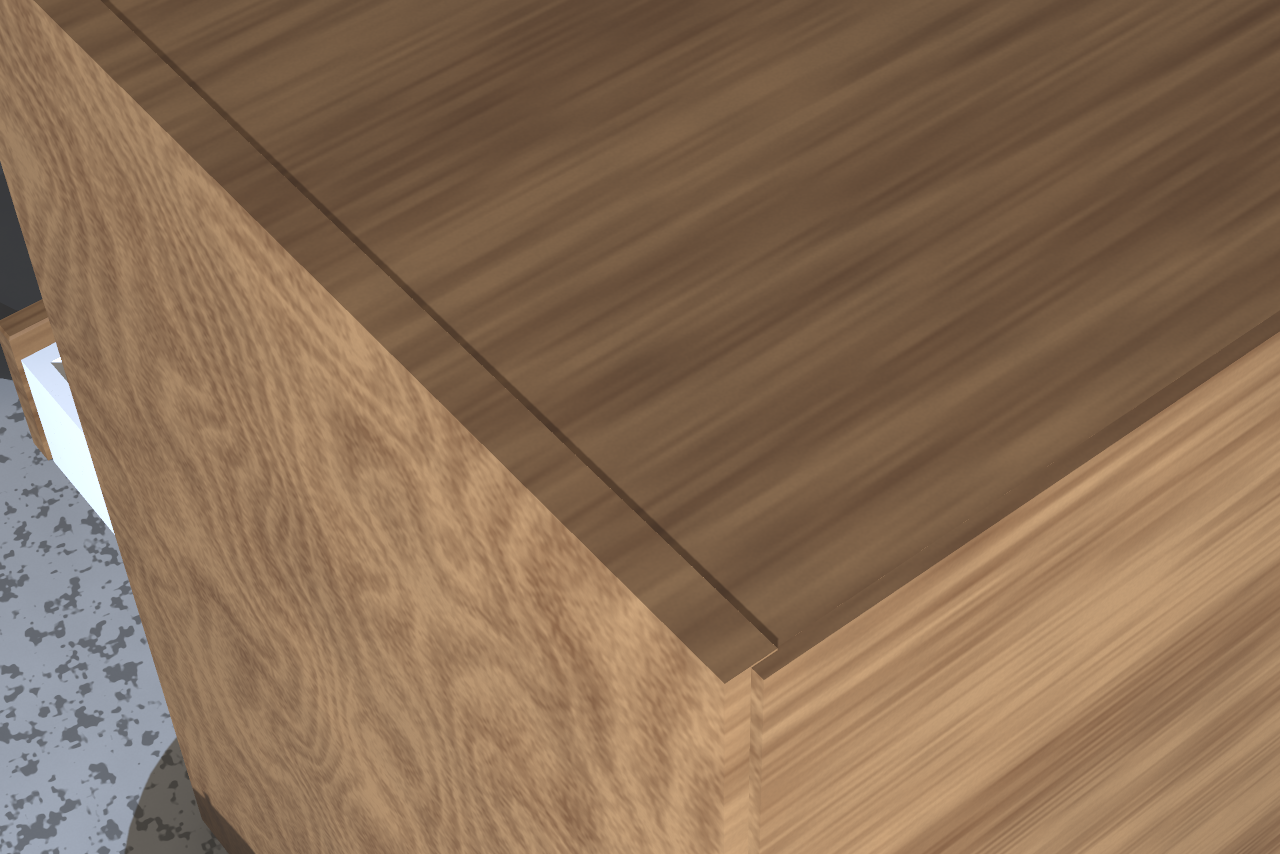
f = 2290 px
[request] Of the spot at pixel <879, 155> and the spot at pixel <61, 432>, is the latter farther from the camera? Return a boolean.
[reply] true
[request] Please tell me the depth of the spot at pixel <153, 674> as seen from the camera.
[reply] 94.4cm, roughly.
[request] Where along the depth axis is the spot at pixel <1016, 425>, counting from the camera?
[reply] It's roughly 44.4cm from the lens.
[request] How far back is the spot at pixel <284, 801> relative to the spot at pixel <973, 462>, as seen by the camera?
[reply] 31.6cm.
[request] Is the spot at pixel <1069, 593> out past 20cm from the camera? Return a boolean.
[reply] true
